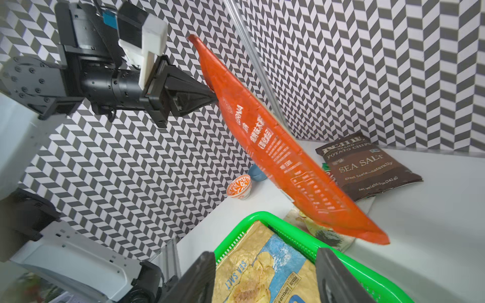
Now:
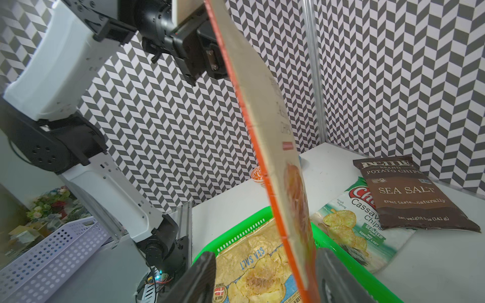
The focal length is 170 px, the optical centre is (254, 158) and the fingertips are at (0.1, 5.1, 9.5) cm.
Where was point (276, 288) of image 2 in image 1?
[262, 295]
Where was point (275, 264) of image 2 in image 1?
[258, 272]
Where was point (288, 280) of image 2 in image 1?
[271, 283]
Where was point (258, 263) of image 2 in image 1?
[242, 277]
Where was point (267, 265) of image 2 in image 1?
[251, 276]
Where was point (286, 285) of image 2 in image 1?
[270, 288]
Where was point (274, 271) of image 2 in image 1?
[258, 279]
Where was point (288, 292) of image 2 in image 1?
[272, 294]
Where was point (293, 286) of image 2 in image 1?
[277, 287]
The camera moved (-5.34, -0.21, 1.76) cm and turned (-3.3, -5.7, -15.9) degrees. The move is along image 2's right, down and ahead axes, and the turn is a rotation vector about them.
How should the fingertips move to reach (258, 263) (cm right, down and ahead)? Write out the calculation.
In image 1: (242, 277)
Lens distortion: small, but non-square pixels can throw off triangulation
Estimated depth ≈ 32.4 cm
Right of the camera ≈ 0.6 cm
Down from the camera ≈ 18.9 cm
Offset = (right, down, depth) − fingertips = (0.6, 18.9, 32.4) − (0.1, 5.1, 9.5) = (0.5, 13.8, 22.9) cm
Between the fingers? no
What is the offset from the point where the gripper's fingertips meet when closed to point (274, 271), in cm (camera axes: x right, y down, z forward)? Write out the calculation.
In image 1: (258, 279)
Lens distortion: small
Corrected for the turn = (258, 279) rotated by (3.3, 5.7, 15.9) degrees = (244, 264)
Shift in x = 244 − 274 = -30 px
Pixels from centre = 244 − 254 = -10 px
Depth = (focal length × move right − pixels from centre × move ahead) ÷ shift = (170 × (-5.34) − (-10) × 1.76) ÷ (-30) = (-907.8 − (-17.6)) ÷ (-30) = -890.2 ÷ (-30) = 29.7 cm
Right of the camera ≈ 3.4 cm
Down from the camera ≈ 18.6 cm
Offset = (right, down, depth) − fingertips = (3.4, 18.6, 29.7) − (0.1, 5.1, 9.5) = (3.3, 13.5, 20.2) cm
Between the fingers? no
